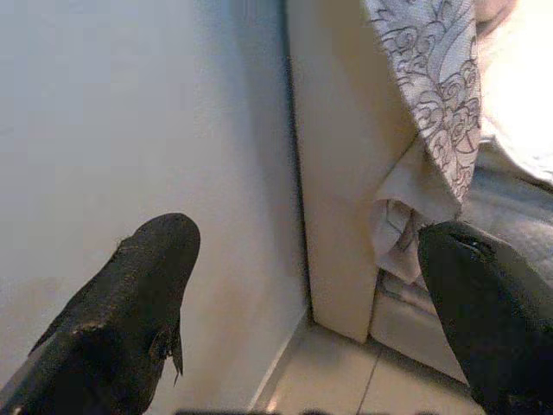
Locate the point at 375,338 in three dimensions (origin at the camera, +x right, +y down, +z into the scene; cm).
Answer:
(21.6, 29.1, 79.5)

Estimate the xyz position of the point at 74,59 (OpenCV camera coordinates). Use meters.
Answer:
(-0.119, -0.088, 0.204)

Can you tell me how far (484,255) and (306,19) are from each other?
0.335m

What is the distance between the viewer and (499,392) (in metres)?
0.069

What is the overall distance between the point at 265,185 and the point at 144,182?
0.200m

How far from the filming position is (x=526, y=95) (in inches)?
17.36

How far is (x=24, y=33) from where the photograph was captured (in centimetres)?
17.9

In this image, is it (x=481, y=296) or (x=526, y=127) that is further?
(x=526, y=127)

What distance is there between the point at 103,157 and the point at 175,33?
0.356ft

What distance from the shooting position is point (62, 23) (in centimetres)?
19.3

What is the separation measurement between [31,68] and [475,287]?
0.226m

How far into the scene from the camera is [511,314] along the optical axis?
0.066 metres

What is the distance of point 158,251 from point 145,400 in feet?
0.102

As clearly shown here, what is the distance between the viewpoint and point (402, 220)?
1.494 feet

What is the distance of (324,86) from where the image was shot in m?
0.386

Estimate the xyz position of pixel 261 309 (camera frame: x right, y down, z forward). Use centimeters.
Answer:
(-3.0, 16.3, 57.8)

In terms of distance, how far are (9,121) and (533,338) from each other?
23.5 centimetres

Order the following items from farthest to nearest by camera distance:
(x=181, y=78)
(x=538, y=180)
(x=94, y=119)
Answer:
1. (x=538, y=180)
2. (x=181, y=78)
3. (x=94, y=119)

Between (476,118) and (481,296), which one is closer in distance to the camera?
(481,296)

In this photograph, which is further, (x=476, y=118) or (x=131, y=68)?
(x=476, y=118)

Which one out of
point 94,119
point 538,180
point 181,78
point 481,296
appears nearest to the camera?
point 481,296

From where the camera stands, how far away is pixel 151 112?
26.7 centimetres

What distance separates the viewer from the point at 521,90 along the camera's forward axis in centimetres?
44.8
